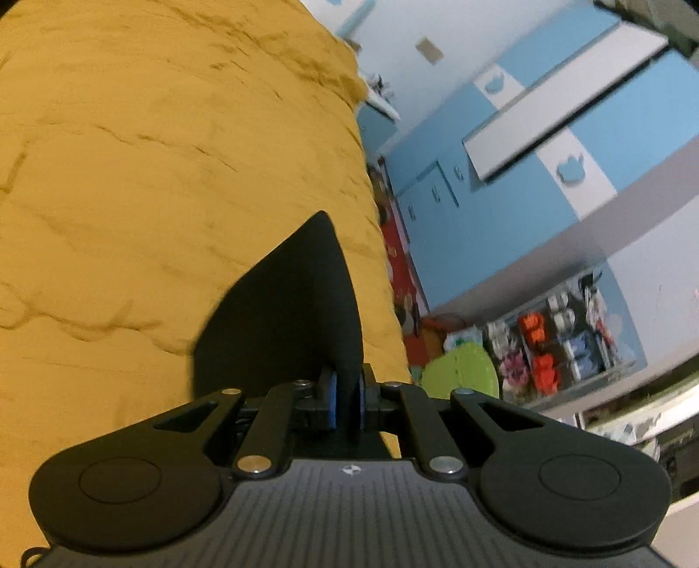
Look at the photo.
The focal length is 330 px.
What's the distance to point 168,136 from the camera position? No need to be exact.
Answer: 0.43 meters
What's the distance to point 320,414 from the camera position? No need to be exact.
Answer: 0.10 meters
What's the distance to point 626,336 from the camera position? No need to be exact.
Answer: 1.14 meters
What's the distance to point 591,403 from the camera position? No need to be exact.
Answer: 1.19 meters
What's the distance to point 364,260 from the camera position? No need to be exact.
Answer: 0.59 meters
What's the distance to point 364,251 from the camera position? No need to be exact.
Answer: 0.60 meters
